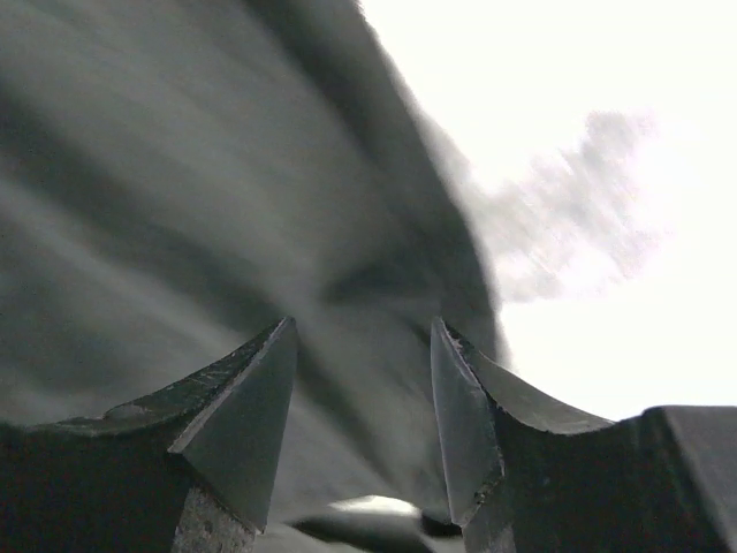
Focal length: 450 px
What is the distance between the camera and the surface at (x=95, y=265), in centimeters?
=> 18.2
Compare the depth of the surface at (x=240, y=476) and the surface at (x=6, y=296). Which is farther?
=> surface at (x=6, y=296)
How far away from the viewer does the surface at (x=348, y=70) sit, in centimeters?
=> 13.0
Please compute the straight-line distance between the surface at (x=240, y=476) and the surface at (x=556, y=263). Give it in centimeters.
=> 11.0
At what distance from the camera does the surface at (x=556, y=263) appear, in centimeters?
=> 14.5
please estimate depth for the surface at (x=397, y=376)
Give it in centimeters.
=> 18.1
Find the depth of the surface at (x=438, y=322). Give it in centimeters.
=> 14.4
